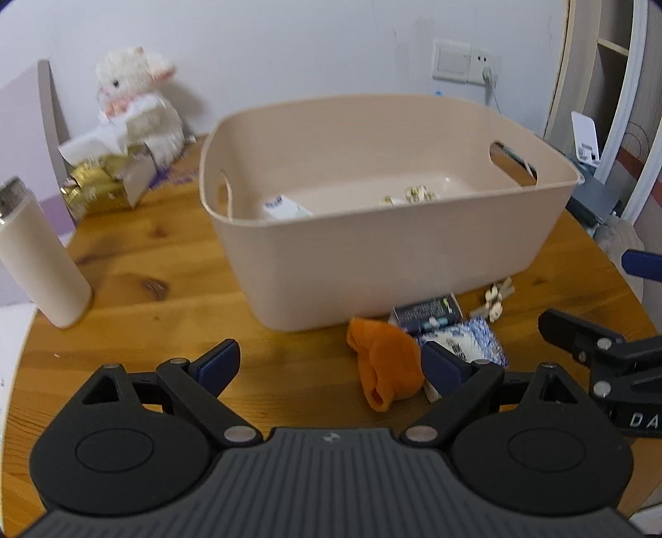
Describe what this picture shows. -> A large beige plastic bin sits on a wooden table with an orange cloth and small packets in front of it, a white plush toy and a bottle to the left, and black gripper parts in the foreground.
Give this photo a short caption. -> Beige bin on a wooden tabletop
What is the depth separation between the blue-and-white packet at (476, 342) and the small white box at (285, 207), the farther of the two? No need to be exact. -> 122 mm.
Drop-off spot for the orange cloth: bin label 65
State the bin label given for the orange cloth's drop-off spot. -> The drop-off spot's bin label is 65.
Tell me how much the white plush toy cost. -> The photo doesn't show the plush toy's price, so I can't tell.
